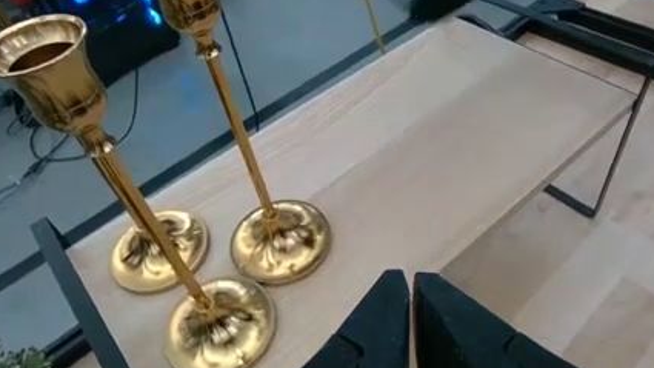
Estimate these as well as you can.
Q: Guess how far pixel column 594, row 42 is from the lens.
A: Maybe 64.0cm.
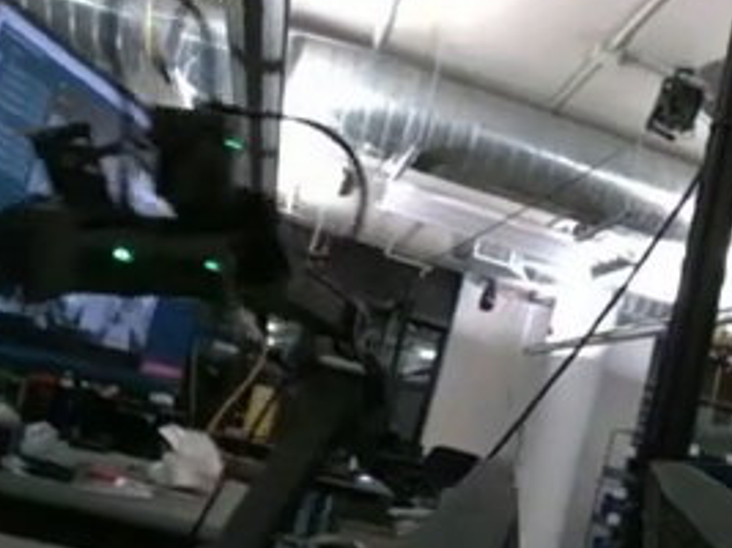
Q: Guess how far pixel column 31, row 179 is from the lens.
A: Maybe 116.9cm.
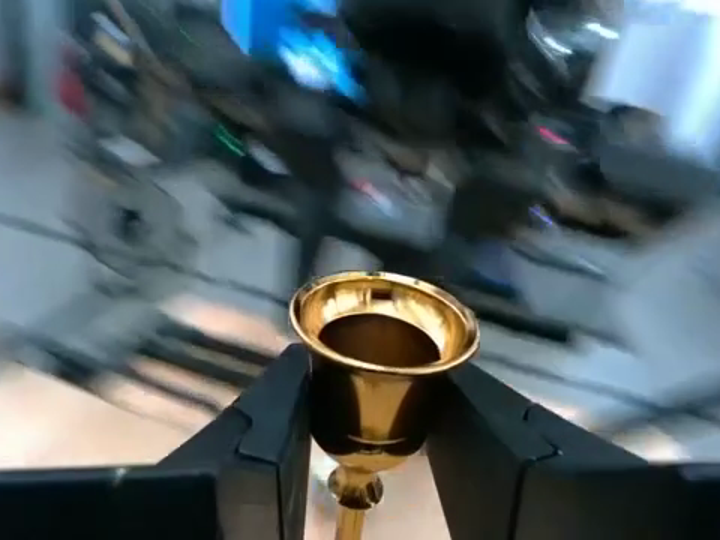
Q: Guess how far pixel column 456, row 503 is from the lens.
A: Maybe 8.3cm.
